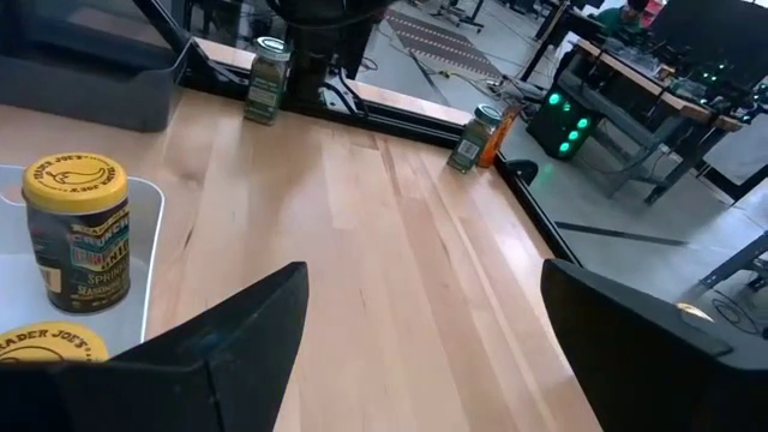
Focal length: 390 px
the jar L/R of the gripper: left
end effector approach offset of the jar: 0.119 m
the yellow cap from fingertips, gripper axes: 0.152 m to the left, then 0.049 m down, then 0.033 m forward
